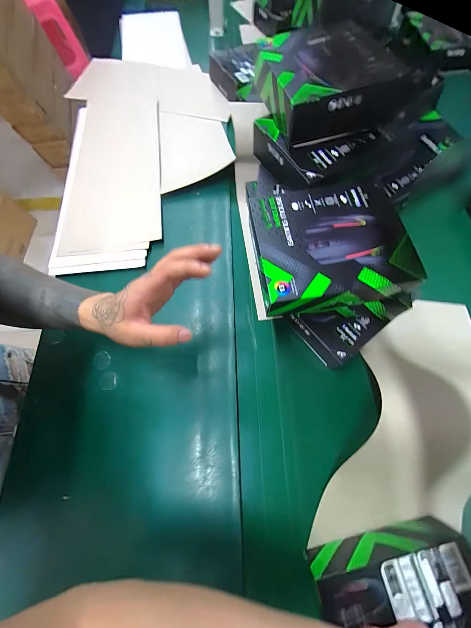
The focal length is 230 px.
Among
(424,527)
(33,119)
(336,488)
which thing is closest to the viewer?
(424,527)

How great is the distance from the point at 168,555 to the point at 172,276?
1.208 ft

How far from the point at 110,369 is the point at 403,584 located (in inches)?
18.29

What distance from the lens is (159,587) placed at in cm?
22.0

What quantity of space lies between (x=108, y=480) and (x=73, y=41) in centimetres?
234.5

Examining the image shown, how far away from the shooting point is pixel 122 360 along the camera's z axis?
39.8cm

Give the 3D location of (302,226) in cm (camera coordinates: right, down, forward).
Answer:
(8.5, -11.0, 29.6)

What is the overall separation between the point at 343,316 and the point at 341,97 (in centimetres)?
28.4

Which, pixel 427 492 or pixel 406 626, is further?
pixel 427 492

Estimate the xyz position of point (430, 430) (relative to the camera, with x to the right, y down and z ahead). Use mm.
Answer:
(277, 165, 334)

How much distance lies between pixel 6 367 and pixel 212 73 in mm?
873

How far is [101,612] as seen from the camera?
19.2cm

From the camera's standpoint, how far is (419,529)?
298 millimetres

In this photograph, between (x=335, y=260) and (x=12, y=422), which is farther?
(x=12, y=422)

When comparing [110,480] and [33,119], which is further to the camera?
[33,119]

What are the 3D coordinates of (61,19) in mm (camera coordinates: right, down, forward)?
(-1021, -1729, 1381)

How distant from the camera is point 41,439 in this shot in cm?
35.4

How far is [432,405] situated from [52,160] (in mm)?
1839

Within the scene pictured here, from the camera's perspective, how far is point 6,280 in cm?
28.6

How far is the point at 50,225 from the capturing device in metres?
1.422

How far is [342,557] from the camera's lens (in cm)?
27.9

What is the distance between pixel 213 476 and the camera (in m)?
0.340

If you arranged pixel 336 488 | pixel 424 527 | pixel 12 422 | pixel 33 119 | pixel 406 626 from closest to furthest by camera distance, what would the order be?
pixel 406 626
pixel 424 527
pixel 336 488
pixel 12 422
pixel 33 119
